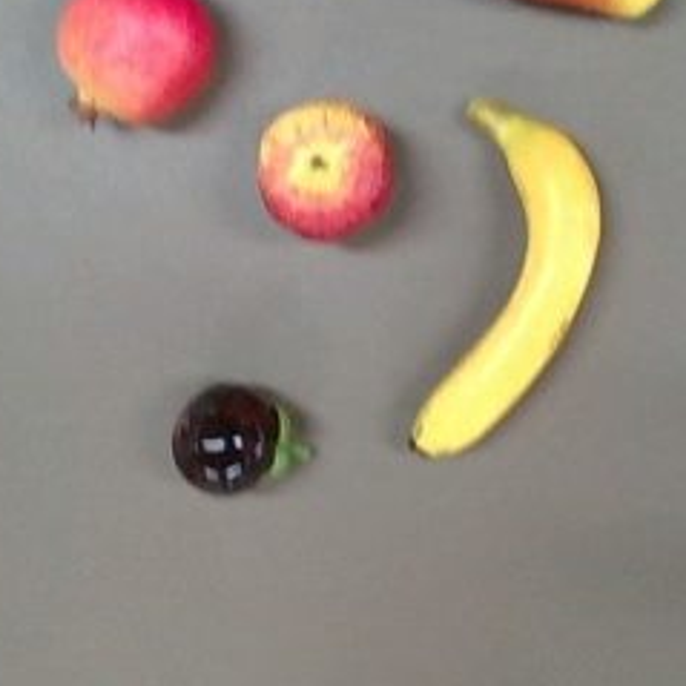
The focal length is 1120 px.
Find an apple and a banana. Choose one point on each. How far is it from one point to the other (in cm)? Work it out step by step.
Apple: at (328, 159), depth ≈ 55.4 cm
Banana: at (549, 173), depth ≈ 57.0 cm
Difference in the image plane ≈ 11.3 cm
Depth difference = 57.0 - 55.4 = 1.6 cm
Straight-line distance = √(difference in the image plane² + depth difference²) = √(11.3² + 1.6²) = 11.4 cm
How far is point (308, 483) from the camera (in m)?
0.644
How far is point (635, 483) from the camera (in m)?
0.617
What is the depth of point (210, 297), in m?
0.636
